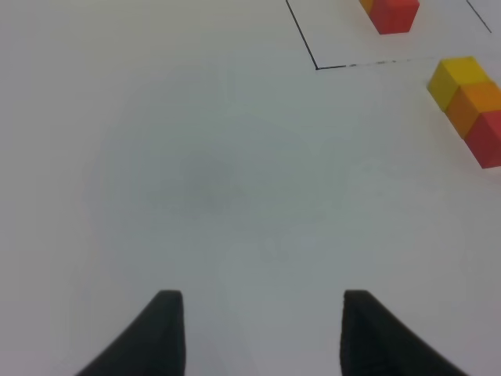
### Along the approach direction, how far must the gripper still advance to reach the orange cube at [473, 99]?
Roughly 36.5 centimetres

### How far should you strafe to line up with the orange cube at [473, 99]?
21.4 centimetres to the right

